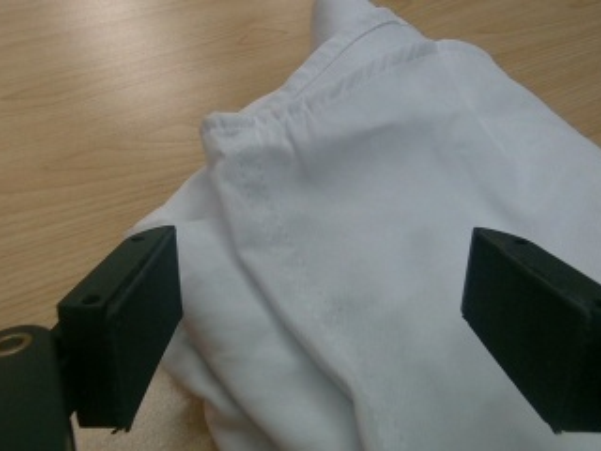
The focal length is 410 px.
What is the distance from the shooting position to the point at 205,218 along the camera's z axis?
121mm

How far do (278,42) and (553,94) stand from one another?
15.9cm

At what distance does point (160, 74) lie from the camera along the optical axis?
21.4 centimetres

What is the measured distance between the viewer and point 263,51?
9.19 inches

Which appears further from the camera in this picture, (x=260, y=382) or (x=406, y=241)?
(x=406, y=241)

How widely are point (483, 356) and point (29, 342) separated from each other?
0.103 metres

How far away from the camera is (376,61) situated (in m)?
0.141

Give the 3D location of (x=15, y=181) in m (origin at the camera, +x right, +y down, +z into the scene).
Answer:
(-0.119, -0.018, 0.165)

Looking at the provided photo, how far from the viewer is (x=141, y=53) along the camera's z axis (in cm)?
22.3

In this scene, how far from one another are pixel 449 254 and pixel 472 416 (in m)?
0.049

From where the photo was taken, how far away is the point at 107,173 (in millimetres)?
172

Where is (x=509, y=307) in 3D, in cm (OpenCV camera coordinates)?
(4.2, 1.6, 8.2)

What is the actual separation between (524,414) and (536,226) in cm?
7.1

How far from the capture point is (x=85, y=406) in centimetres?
6.7

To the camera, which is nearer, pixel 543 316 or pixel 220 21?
pixel 543 316

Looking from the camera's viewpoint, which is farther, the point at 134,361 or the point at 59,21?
the point at 59,21

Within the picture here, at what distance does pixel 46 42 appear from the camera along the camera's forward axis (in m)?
0.221

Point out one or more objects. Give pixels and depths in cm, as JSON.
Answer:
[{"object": "folded white garment", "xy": [414, 243], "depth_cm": 13.0}]
